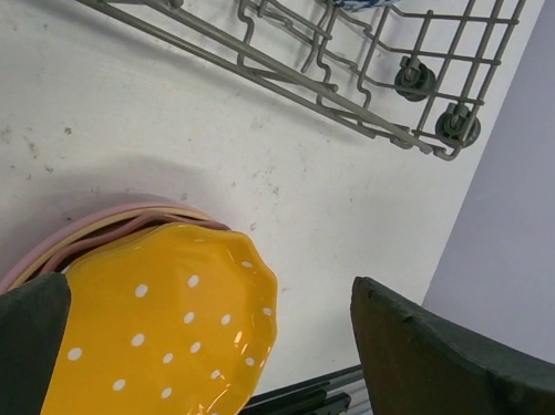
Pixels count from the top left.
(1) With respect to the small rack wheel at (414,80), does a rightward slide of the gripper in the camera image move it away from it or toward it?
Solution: Toward it.
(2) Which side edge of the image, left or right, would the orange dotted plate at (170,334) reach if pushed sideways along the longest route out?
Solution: Right.
